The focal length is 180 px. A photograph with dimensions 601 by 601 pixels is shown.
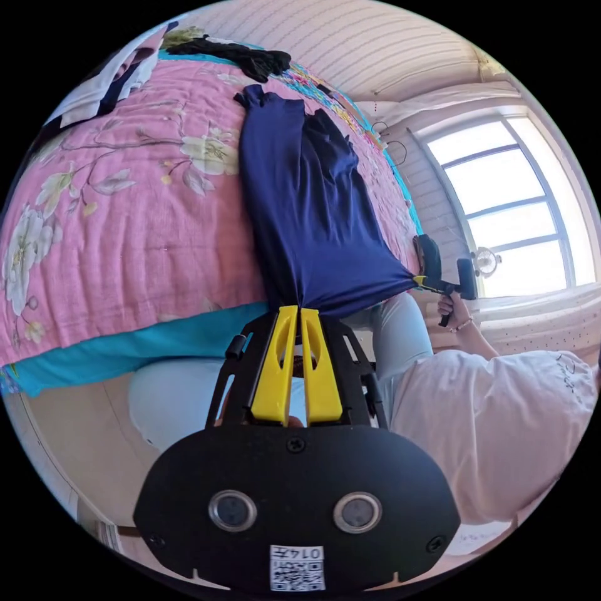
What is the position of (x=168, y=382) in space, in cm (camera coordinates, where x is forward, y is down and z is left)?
(16.3, 9.1, 16.2)

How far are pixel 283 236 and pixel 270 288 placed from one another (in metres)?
0.08

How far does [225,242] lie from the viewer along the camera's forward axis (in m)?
0.20

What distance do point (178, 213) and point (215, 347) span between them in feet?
0.58

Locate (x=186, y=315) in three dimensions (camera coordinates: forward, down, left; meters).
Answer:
(0.173, 0.009, 0.130)

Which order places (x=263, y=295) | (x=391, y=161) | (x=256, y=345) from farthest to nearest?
1. (x=391, y=161)
2. (x=263, y=295)
3. (x=256, y=345)

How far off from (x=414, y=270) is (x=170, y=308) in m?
0.87

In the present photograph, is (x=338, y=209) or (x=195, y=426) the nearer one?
(x=195, y=426)

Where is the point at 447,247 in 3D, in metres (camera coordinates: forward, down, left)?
(1.340, -0.593, -1.450)

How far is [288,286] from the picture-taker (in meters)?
0.23

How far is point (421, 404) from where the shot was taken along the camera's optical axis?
0.23 m

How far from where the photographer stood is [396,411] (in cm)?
26.5

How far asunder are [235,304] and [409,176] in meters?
2.27

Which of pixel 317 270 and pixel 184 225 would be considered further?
pixel 317 270

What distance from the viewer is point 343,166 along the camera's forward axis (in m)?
0.40

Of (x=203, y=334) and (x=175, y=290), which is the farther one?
(x=203, y=334)

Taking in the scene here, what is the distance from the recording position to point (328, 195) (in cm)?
34.5

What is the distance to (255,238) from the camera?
0.752ft

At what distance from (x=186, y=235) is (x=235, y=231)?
0.208 ft

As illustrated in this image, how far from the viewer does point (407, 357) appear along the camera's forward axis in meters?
0.44

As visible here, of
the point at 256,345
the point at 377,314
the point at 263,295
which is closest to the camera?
the point at 256,345

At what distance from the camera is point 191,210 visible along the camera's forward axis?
0.556ft

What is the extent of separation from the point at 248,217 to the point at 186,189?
9.6 centimetres
